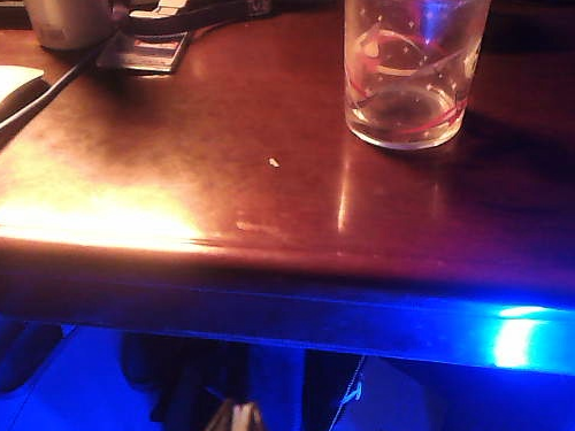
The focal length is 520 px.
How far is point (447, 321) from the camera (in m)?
0.250
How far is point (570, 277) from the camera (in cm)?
24.0
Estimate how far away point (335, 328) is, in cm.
26.6
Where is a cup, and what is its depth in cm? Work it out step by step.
Pixel: (415, 5)
Edge pixels: (345, 48), (479, 50)
Size in pixels = √((479 − 345)² + (50 − 48)²) = 134 px
Actual size ≈ 7.3 cm
Depth = focal length × actual size ÷ size in pixels = 520 × 7.3 ÷ 134 = 28.3 cm
